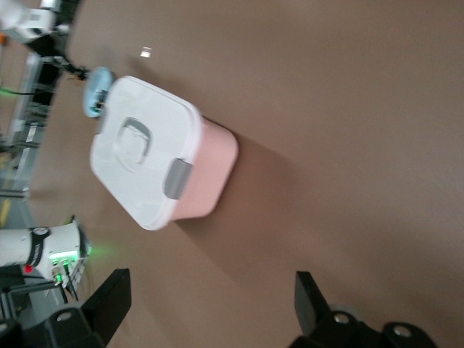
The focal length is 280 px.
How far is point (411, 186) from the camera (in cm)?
37.7
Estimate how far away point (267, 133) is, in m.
0.534
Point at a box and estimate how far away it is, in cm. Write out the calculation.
Pixel: (146, 160)
Edge pixels: (130, 216), (184, 100)
Span in pixels = sqrt((184 - 130)^2 + (216 - 100)^2) = 128 px
Physical span ≈ 23.5 cm
Distance = focal length * physical span / span in pixels = 280 * 23.5 / 128 = 51.4 cm
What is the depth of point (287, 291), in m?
0.470
